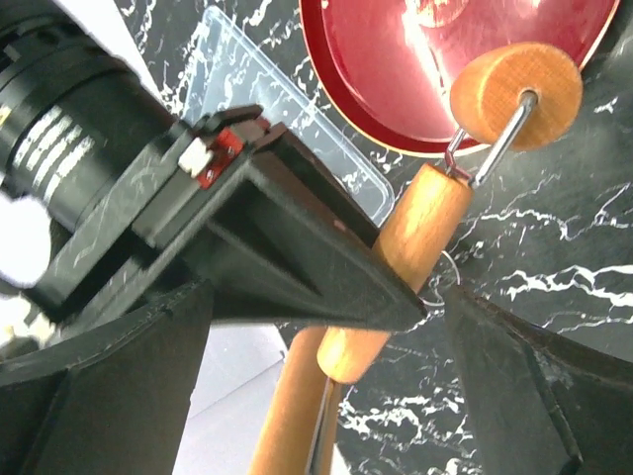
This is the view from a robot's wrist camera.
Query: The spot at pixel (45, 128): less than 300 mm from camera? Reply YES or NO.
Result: YES
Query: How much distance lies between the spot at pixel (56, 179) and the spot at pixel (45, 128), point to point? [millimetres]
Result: Just about 16 mm.
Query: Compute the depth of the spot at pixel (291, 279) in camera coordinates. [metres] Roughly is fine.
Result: Roughly 0.14 m from the viewpoint.
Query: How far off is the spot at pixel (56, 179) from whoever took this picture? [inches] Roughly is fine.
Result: Maybe 5 in.
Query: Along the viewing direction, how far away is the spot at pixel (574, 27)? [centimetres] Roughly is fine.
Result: About 31 cm.
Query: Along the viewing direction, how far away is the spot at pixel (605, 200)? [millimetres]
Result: That's 335 mm.
